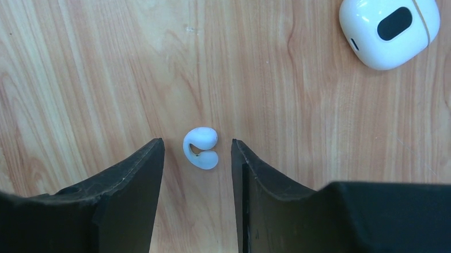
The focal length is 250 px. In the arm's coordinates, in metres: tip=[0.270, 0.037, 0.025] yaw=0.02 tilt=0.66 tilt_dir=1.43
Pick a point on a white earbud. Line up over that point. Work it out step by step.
White earbud: at (200, 137)
Going straight down, the gripper lands at: (193, 143)
Gap right in the picture ~ 0.004 m
Gap up in the picture ~ 0.004 m
Picture right, in the arm's axes = (cos(yaw), sin(yaw)) = (cos(0.02), sin(0.02)) = (1.000, 0.020)
Picture up, in the arm's axes = (-sin(yaw), cos(yaw)) = (-0.020, 1.000)
Move = gap right * picture right + gap up * picture up = 0.004 * (1.000, 0.020) + 0.004 * (-0.020, 1.000) = (0.004, 0.004) m
New position = tip + move = (0.270, 0.037) + (0.004, 0.004) = (0.274, 0.041) m
Distance to move = sqrt(0.004**2 + 0.004**2) = 0.006 m
Already lined up (within 0.02 m)? 0.006 < 0.02, so yes
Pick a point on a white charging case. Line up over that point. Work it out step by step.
White charging case: at (389, 12)
Going straight down, the gripper lands at: (193, 143)
Gap right in the picture ~ 0.105 m
Gap up in the picture ~ 0.076 m
Picture right, in the arm's axes = (cos(yaw), sin(yaw)) = (cos(0.02), sin(0.02)) = (1.000, 0.020)
Picture up, in the arm's axes = (-sin(yaw), cos(yaw)) = (-0.020, 1.000)
Move = gap right * picture right + gap up * picture up = 0.105 * (1.000, 0.020) + 0.076 * (-0.020, 1.000) = (0.103, 0.078) m
New position = tip + move = (0.270, 0.037) + (0.103, 0.078) = (0.373, 0.115) m
Distance to move = sqrt(0.103**2 + 0.078**2) = 0.129 m
Already lined up (within 0.02 m)? 0.129 >= 0.02, so no
